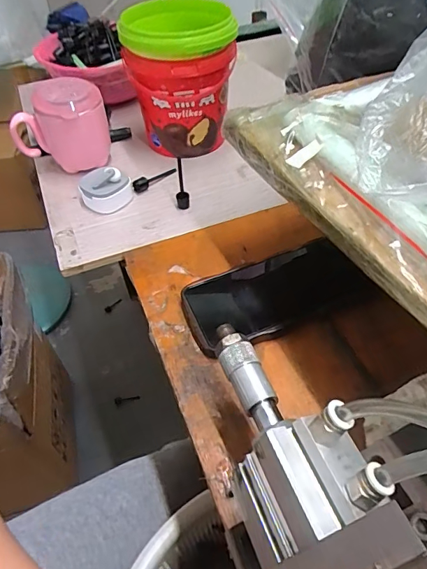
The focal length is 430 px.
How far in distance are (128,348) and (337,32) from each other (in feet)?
3.29

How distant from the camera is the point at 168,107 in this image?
50.3 centimetres

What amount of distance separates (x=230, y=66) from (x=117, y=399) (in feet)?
2.86

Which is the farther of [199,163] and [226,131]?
[199,163]

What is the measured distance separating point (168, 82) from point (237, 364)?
1.141ft

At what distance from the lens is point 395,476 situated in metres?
0.19

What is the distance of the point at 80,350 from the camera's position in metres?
1.24

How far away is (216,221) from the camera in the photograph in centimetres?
47.9

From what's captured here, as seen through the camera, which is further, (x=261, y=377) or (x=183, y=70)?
(x=183, y=70)

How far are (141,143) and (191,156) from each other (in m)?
0.09

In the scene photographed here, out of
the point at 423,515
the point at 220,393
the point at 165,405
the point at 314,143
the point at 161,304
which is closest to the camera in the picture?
the point at 423,515

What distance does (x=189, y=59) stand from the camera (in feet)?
1.50

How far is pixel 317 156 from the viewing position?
0.945ft

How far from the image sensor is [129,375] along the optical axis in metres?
1.17

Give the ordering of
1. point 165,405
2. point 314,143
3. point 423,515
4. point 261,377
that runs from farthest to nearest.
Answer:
1. point 165,405
2. point 314,143
3. point 261,377
4. point 423,515

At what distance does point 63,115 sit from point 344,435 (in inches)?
17.40

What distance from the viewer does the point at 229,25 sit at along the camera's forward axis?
1.490 ft

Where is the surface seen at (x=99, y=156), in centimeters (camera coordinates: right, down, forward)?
(-14.1, -15.9, 52.7)

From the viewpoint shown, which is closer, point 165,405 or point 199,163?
point 199,163

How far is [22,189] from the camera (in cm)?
145.3

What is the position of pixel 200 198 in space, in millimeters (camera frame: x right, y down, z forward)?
(-16, -100, 500)

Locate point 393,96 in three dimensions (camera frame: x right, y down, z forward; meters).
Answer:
(0.089, -0.093, 0.209)
